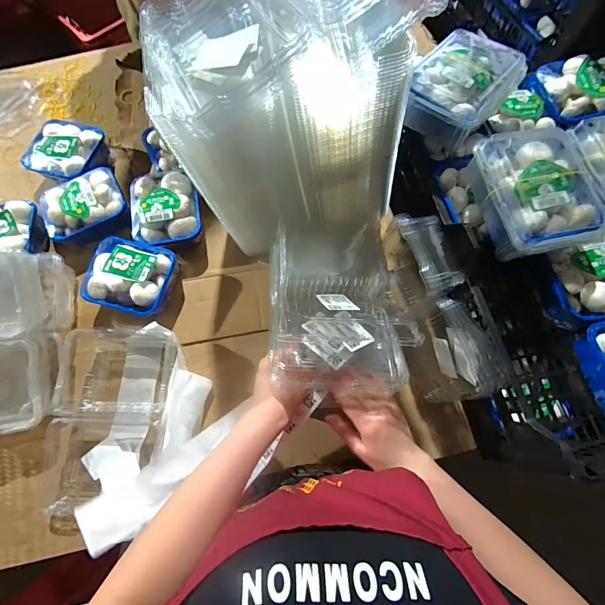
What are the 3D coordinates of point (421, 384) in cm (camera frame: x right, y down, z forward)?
(20.3, 14.0, 57.9)

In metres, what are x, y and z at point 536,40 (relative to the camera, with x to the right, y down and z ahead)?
(0.425, -0.475, 0.613)

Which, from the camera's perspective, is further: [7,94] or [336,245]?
[7,94]

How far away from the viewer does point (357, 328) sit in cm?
44.0

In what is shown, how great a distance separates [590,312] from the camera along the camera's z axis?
0.461m

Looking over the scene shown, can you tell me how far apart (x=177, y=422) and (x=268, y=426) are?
195 mm

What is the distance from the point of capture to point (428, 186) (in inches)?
20.97

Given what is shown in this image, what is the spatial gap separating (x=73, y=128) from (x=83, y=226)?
0.731ft

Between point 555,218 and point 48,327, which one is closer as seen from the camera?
point 555,218

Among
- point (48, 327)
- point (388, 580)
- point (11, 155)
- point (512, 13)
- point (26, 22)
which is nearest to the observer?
point (388, 580)

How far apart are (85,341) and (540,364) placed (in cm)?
74.2

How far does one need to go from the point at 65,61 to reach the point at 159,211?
0.567 meters

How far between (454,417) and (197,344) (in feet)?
1.489

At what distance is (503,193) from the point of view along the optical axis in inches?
16.63

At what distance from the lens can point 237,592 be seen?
0.617 ft

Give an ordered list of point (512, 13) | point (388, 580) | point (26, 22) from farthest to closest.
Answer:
point (26, 22), point (512, 13), point (388, 580)

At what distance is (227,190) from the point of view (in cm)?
45.4

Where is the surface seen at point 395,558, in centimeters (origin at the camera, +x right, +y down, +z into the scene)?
(5.6, 15.5, 20.5)

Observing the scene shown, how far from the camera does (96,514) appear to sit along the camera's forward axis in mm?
456

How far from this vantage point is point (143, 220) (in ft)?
1.954

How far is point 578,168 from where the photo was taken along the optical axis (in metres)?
0.429

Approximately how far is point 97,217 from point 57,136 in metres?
0.213

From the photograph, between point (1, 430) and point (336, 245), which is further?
point (336, 245)
